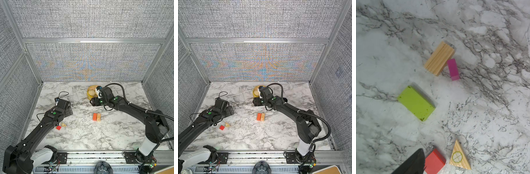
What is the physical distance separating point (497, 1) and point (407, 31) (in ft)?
0.686

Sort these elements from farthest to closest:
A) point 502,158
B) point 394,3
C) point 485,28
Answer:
point 394,3
point 485,28
point 502,158

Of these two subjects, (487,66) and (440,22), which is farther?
(440,22)

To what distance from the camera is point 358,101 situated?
0.845 feet

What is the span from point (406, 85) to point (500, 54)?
7.91 inches

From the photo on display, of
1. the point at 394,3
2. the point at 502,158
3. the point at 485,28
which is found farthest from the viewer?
the point at 394,3

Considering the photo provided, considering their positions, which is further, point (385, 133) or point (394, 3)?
point (394, 3)

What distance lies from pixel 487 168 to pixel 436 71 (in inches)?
7.75

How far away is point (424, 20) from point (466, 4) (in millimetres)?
97

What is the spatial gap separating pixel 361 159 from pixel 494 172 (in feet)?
0.767

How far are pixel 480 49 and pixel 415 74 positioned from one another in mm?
140

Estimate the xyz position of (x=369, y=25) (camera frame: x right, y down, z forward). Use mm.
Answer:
(-135, -112, 278)

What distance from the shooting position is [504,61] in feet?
0.727

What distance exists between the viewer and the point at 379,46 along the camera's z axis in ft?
0.880

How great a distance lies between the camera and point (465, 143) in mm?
213

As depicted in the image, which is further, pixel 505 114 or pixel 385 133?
pixel 385 133

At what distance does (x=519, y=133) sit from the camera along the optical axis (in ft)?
0.642

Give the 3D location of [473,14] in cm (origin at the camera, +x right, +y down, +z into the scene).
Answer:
(6.9, -15.2, 24.9)

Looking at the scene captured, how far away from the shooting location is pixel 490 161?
19.9 cm

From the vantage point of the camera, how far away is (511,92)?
0.210m

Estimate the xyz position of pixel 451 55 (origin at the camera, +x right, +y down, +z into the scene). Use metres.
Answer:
(0.020, -0.058, 0.237)

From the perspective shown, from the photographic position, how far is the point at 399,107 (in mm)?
244

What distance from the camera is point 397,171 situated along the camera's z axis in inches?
3.06
